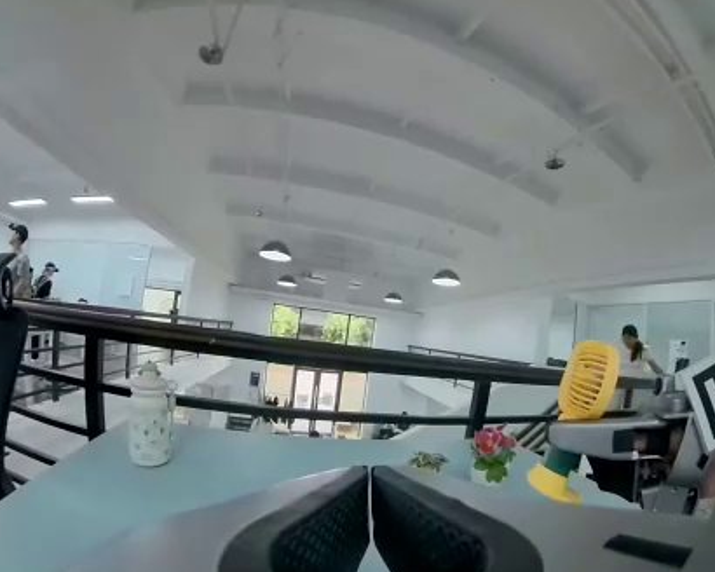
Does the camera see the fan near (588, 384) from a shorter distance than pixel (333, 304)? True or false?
true
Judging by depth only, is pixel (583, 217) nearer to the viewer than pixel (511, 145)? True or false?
false
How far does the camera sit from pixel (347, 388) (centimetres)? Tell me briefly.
Roughly 715 cm.
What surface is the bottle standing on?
A light blue tabletop.
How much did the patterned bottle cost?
I can't tell its price from the photo.
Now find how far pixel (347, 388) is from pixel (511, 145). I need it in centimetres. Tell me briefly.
Close to 671 cm.
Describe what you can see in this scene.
A gripper reaches over a light blue tabletop holding a pale patterned bottle, small plants and a yellow fan with a green section near its base. Behind a dark railing is a bright, open white interior with hanging lamps and tall windows. A few people wearing caps are visible at the sides.
